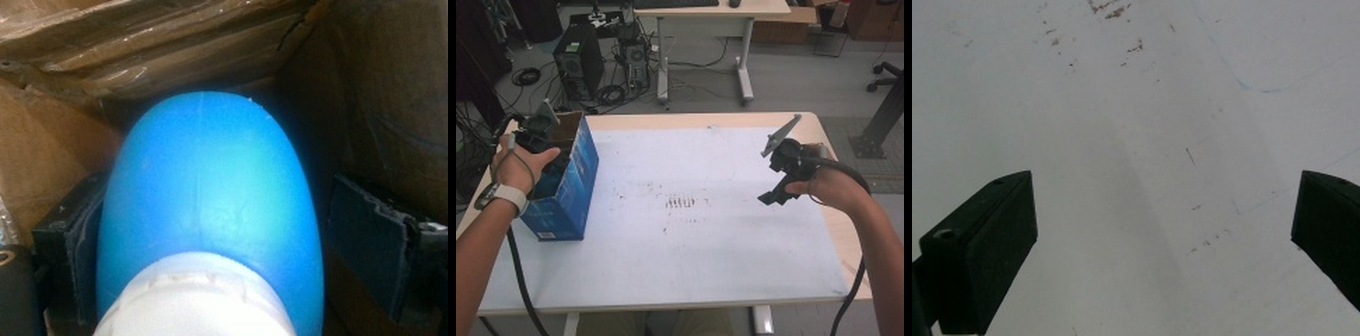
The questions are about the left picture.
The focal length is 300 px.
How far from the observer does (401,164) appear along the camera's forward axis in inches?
3.06

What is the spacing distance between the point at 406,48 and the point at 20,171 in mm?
96

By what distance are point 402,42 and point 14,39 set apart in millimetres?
88

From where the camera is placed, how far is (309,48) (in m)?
0.130

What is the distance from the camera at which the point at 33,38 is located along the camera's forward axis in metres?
0.066

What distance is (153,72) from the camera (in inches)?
4.94

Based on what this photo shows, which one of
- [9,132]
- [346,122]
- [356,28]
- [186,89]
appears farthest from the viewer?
[186,89]

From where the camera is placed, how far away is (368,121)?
0.096 metres

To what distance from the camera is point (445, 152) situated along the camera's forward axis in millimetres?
69

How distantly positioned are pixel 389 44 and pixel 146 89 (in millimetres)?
100

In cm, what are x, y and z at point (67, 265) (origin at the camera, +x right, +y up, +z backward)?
(-3.2, -2.0, -6.0)

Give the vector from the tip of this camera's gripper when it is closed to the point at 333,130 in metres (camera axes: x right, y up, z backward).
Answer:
(0.044, 0.022, -0.010)

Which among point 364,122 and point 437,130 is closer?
point 437,130

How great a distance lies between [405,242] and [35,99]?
0.100m

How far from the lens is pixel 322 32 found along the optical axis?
0.114 meters

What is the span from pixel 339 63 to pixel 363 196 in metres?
0.050

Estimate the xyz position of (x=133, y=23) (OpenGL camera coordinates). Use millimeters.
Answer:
(-24, 39, -79)

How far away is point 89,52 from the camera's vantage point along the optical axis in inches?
3.50

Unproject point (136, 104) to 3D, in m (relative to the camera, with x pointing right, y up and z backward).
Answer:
(-0.045, 0.033, -0.153)

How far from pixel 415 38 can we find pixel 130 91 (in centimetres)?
10.8

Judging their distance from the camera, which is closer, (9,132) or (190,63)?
(9,132)

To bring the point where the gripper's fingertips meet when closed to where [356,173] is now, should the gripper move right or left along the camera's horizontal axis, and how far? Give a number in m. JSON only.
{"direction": "right", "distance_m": 0.042}

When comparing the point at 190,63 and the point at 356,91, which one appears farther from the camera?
the point at 190,63

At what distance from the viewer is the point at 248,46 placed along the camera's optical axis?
0.423 feet

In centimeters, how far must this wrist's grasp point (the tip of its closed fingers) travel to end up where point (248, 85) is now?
11.7

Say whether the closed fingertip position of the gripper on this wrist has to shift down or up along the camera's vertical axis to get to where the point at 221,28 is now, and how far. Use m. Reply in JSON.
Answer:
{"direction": "up", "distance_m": 0.054}

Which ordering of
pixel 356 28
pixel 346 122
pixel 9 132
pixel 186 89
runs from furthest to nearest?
pixel 186 89 → pixel 346 122 → pixel 356 28 → pixel 9 132
